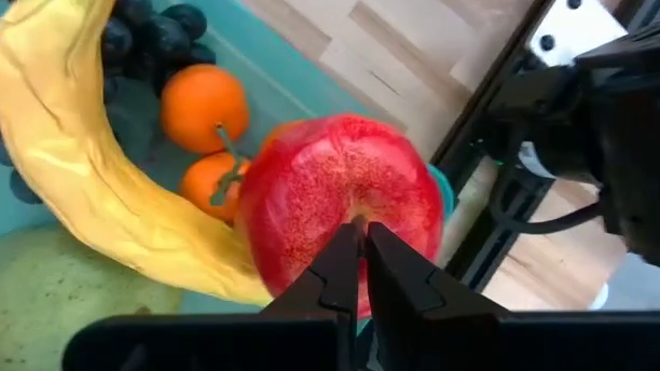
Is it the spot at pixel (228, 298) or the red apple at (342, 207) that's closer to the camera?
The red apple at (342, 207).
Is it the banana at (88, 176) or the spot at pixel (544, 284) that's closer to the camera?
The banana at (88, 176).
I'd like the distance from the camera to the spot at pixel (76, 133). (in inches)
4.8 inches.
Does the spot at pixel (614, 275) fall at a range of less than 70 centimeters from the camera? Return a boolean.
True
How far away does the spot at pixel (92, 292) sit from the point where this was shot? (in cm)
14.1 centimeters.
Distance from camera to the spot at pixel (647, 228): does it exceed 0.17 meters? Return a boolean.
False
